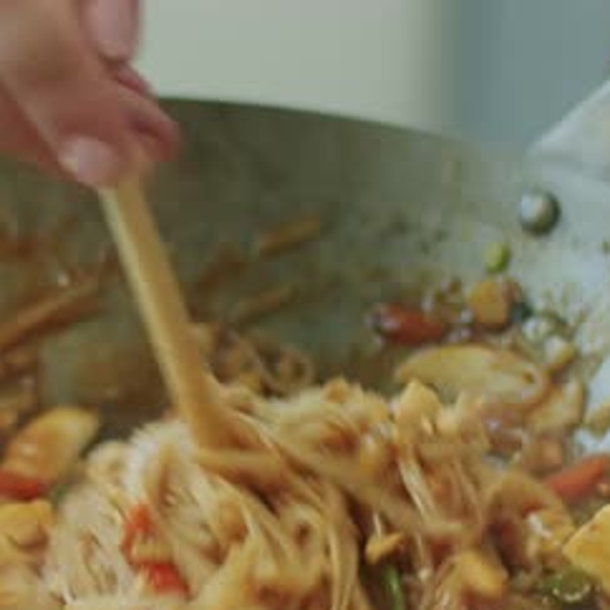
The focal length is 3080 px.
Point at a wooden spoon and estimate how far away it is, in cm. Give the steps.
Position in the image: (165, 313)
Edges: (117, 185), (215, 447)
Size in the image = sqrt((215 - 117)^2 + (447 - 185)^2) = 280 px
Physical size: about 6.4 cm
Distance = focal length * physical size / size in the image = 3080 * 6.4 / 280 = 70.4 cm
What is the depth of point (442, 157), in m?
0.812
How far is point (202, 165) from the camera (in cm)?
83.7
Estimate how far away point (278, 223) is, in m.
0.839
